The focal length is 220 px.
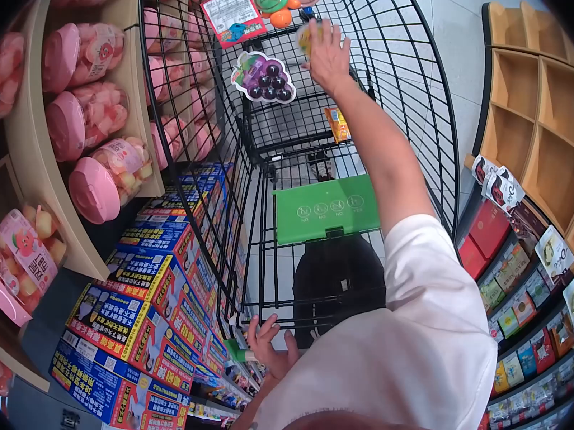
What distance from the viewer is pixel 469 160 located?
3.066 ft

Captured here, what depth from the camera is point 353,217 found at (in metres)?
0.474

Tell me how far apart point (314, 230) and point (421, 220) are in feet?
0.945

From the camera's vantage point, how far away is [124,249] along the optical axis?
1.561 feet

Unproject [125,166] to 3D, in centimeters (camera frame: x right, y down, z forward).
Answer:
(-32.3, -10.1, 34.9)

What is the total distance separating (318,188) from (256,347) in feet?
1.277

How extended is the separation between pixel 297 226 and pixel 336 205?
4.00 inches

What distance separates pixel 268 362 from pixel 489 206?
1388 millimetres

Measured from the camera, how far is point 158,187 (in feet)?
1.639

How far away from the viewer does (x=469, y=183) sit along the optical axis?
1.019 meters

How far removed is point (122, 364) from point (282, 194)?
53.0 cm

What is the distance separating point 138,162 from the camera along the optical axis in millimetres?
389

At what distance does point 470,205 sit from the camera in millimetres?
1079

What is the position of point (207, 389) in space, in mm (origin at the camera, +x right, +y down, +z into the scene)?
(-491, 1085, 985)

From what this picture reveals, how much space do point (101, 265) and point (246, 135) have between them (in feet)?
1.746

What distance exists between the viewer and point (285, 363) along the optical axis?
0.349m

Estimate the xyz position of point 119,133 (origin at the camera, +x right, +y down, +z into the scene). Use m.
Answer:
(-0.396, -0.199, 0.386)

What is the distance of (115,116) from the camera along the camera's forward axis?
1.097 ft
